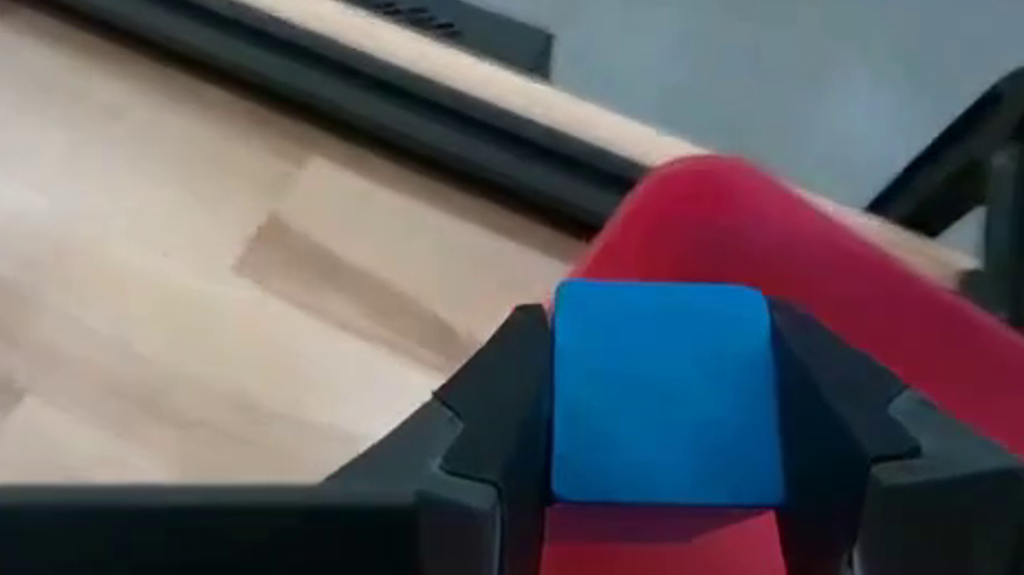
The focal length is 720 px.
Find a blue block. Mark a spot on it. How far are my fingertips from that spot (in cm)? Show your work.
Where the fingertips would meet: pixel (633, 343), depth: about 10.9 cm
Blue block: pixel (661, 395), depth: about 9.1 cm
Forward = object depth - fingertip depth = 9.1 - 10.9 = -1.8 cm
Right of the fingertips: about 0.2 cm
Down from the fingertips: about 0.4 cm
Distance = sqrt(forward^2 + right^2 + down^2) = sqrt((-1.8)^2 + 0.2^2 + 0.4^2) = 1.9 cm
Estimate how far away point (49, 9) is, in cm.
22.6
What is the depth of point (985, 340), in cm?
14.7
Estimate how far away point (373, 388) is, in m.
0.18
